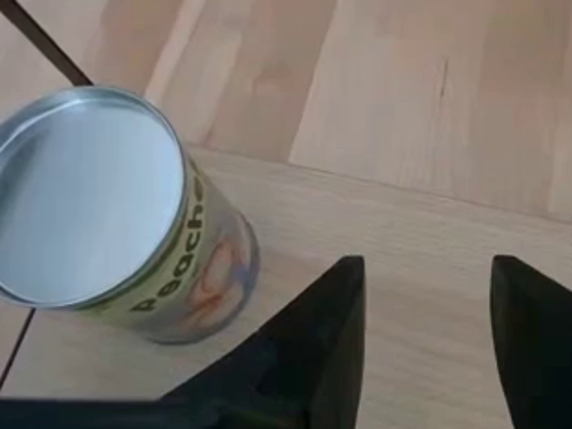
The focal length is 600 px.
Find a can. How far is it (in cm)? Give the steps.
Position in the image: (101, 233)
Edge pixels: (86, 312), (142, 101)
Apparent size = √((142 - 86)² + (312 - 101)²) = 218 px
Actual size ≈ 6.4 cm
Distance from the camera = focal length × actual size / apparent size = 600 × 6.4 / 218 = 17.6 cm
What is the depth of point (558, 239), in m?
0.259
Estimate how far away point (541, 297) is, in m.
0.086
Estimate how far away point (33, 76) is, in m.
0.354
